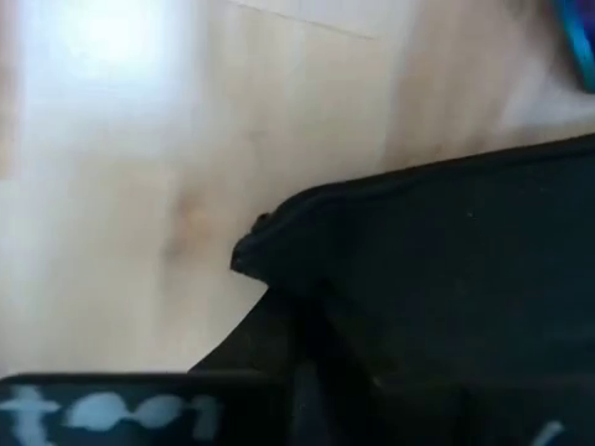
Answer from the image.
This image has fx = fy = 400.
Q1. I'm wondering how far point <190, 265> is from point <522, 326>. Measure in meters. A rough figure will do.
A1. 0.11

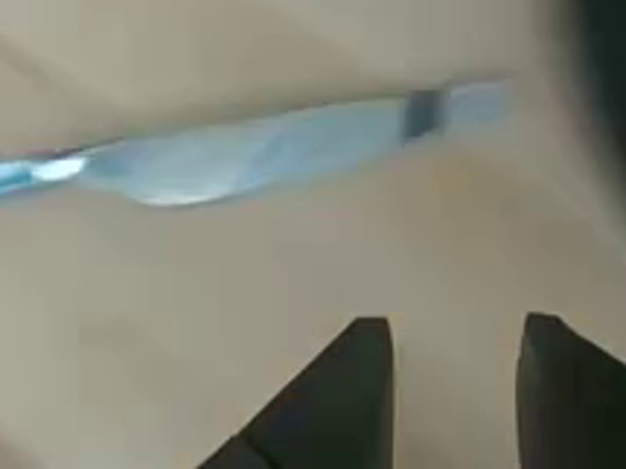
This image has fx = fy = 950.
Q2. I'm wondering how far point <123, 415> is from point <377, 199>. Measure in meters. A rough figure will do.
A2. 0.09

